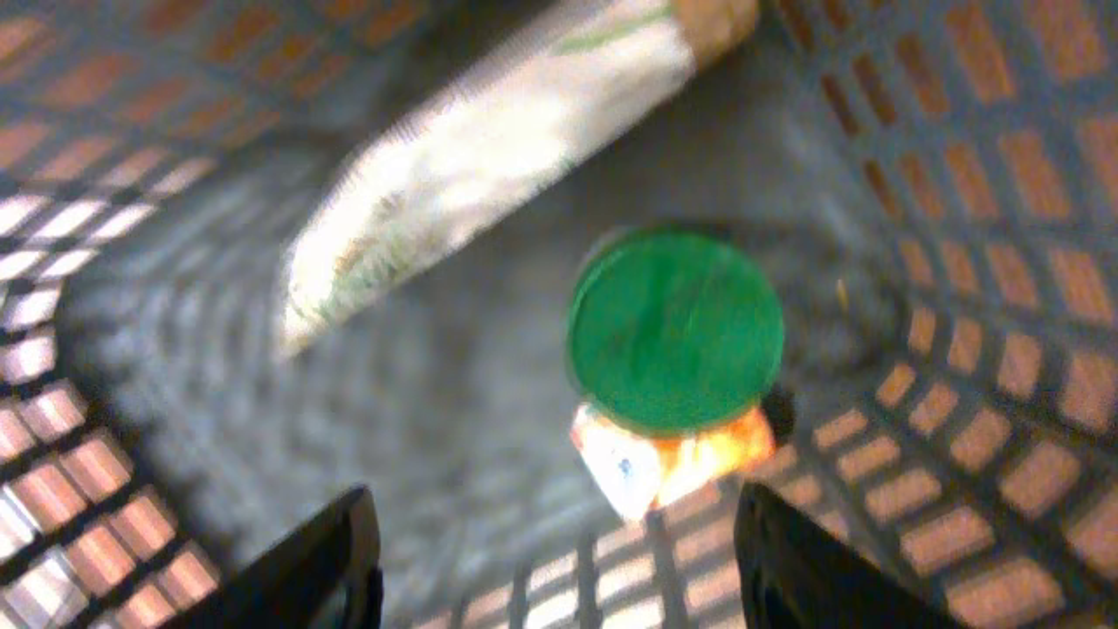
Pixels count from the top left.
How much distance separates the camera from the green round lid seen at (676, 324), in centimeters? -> 16.9 cm
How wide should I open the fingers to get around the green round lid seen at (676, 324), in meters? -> 0.063 m
